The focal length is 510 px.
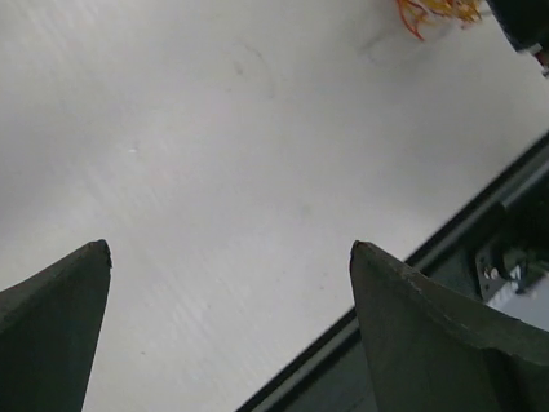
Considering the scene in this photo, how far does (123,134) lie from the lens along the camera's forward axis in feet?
0.899

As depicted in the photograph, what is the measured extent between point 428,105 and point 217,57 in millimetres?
199

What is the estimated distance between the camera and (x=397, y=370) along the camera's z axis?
0.368ft

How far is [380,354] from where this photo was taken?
12.4 centimetres

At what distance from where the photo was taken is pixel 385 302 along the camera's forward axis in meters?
0.120

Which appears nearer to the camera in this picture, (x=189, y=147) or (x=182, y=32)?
(x=182, y=32)

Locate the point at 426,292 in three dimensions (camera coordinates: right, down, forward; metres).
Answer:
(0.030, 0.017, 0.105)

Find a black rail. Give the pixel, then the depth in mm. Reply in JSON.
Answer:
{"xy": [332, 385], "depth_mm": 457}

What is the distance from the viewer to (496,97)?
467mm

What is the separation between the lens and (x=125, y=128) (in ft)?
0.897

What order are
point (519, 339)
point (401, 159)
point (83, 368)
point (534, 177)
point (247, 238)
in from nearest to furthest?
point (519, 339), point (83, 368), point (247, 238), point (401, 159), point (534, 177)

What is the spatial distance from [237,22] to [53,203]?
146 millimetres

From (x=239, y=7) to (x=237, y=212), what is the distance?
0.129 metres

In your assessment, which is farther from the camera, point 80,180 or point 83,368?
point 80,180

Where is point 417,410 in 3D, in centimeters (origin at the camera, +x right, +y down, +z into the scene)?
(2.7, 3.9, 10.0)

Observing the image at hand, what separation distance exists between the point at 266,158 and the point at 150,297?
118 millimetres

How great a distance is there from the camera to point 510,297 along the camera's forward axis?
1.958 feet

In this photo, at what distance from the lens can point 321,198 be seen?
37.9 centimetres
